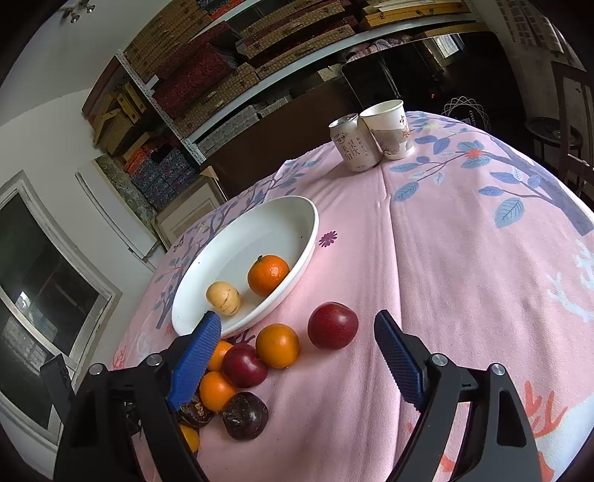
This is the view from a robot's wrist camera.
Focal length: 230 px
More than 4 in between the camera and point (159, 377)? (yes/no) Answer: No.
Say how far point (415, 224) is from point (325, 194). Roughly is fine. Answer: About 7 in.
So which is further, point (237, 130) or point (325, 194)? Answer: Point (237, 130).
